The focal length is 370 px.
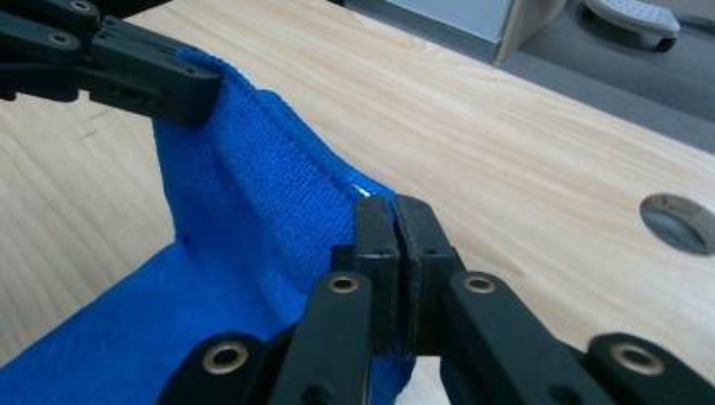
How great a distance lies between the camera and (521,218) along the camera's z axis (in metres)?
0.241

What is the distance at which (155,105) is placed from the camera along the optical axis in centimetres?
13.1

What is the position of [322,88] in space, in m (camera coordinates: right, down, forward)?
(-0.031, -0.102, 0.331)

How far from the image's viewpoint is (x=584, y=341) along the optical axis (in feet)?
0.629

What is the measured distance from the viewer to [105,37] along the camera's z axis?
0.120 metres

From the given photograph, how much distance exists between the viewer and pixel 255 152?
0.442 ft

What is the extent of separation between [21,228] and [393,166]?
25.3cm

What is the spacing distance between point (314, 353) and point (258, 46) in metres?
0.385

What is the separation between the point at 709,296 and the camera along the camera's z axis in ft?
0.679

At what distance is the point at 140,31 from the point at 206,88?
30mm

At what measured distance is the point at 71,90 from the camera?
0.119 meters

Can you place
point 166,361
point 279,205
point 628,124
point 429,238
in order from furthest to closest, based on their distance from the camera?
point 628,124 → point 166,361 → point 279,205 → point 429,238

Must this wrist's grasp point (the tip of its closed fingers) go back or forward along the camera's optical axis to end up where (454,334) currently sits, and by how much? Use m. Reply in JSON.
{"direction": "back", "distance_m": 0.047}

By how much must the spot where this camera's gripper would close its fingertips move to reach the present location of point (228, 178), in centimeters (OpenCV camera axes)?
(-6.2, -1.7, 4.1)

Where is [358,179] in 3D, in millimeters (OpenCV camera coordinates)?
(1, -7, 117)

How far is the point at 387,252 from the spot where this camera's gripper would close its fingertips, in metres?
0.044

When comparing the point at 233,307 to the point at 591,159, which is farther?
the point at 591,159

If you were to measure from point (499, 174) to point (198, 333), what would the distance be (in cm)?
22.0

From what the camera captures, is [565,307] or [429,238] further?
[565,307]

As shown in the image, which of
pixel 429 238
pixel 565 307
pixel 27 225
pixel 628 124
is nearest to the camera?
pixel 429 238

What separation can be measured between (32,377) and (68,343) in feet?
0.059

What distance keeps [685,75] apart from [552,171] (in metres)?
1.569

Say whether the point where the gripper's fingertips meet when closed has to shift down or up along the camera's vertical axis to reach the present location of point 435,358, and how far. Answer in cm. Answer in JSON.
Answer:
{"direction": "down", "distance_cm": 7.4}

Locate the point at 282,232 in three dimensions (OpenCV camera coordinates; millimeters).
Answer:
(-27, 11, 132)

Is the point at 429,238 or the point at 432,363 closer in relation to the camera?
the point at 429,238

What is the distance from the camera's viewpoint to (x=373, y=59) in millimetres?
359

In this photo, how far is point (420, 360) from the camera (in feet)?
0.614
